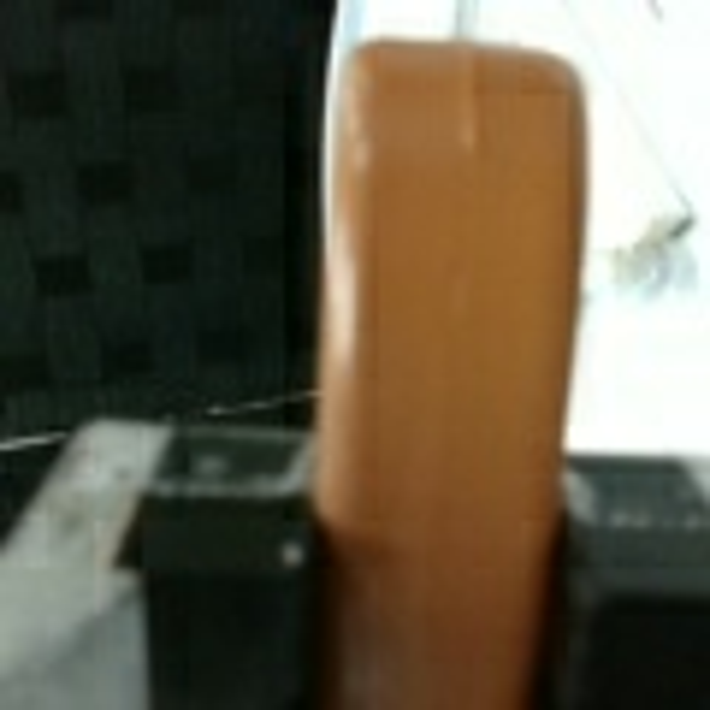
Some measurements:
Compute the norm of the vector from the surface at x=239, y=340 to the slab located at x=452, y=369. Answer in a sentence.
I'd say 66.8 centimetres.
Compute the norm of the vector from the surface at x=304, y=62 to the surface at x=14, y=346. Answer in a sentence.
I'd say 29.2 centimetres.
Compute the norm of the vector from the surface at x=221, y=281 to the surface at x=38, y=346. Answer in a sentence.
I'd say 14.1 centimetres.
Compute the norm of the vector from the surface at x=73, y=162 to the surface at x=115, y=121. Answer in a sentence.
I'd say 4.0 centimetres.
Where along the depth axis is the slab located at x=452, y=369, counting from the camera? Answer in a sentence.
The camera is 5.4 centimetres from the slab located at x=452, y=369.
